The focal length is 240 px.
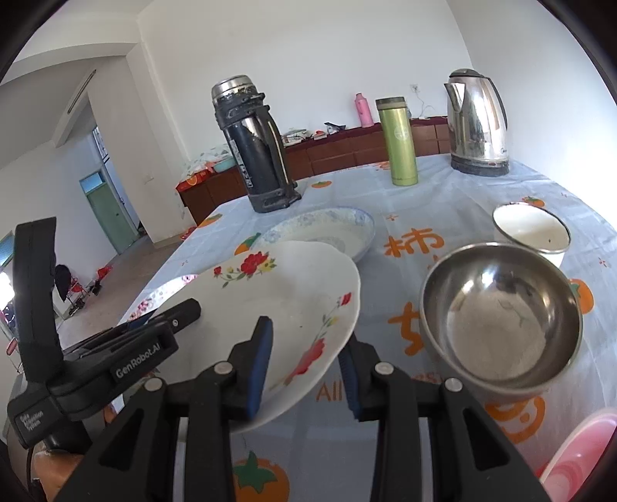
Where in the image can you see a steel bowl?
(501, 321)

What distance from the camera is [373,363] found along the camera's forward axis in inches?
3.19

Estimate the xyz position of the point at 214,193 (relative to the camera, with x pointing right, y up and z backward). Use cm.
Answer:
(-95.1, 76.9, -237.6)

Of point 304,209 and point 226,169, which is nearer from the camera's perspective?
point 304,209

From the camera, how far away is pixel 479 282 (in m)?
0.144

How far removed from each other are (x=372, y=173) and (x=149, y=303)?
56.6cm

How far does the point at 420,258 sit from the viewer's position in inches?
9.81

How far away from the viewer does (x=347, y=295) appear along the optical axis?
0.123 metres

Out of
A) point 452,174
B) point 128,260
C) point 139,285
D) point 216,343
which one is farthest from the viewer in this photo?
point 128,260

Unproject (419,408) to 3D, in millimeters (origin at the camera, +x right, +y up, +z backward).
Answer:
(40, -48, -61)

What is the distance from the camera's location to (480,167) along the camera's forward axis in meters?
0.370

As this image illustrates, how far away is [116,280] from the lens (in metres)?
3.209

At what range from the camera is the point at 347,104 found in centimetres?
194.9

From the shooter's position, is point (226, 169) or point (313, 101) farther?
point (226, 169)

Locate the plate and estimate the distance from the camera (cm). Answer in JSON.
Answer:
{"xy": [293, 294], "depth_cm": 17.4}

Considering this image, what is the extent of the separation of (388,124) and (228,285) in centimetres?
40.5

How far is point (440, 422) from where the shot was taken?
0.054m

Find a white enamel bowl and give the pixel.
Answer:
[532, 228]

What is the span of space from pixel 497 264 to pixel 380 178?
16.26 inches

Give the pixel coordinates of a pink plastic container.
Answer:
(579,456)

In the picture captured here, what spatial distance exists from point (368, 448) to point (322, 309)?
0.334ft
